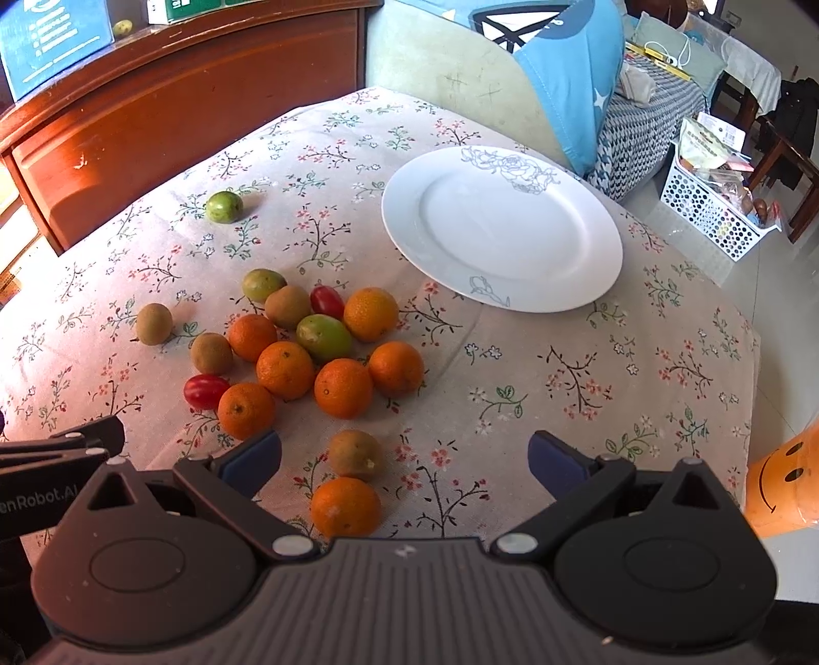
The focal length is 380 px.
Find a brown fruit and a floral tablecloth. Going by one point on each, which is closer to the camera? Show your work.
Brown fruit: pixel (356, 454), depth ≈ 17.4 cm
Floral tablecloth: pixel (563, 388), depth ≈ 22.7 cm
Compare the depths: 17.4 < 22.7
Closer: brown fruit
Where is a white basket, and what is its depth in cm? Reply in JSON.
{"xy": [711, 209], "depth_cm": 82.0}
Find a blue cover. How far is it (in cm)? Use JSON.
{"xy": [558, 66], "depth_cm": 27.5}
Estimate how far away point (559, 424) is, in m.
0.213
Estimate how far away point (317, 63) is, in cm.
37.2
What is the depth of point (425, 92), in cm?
40.8
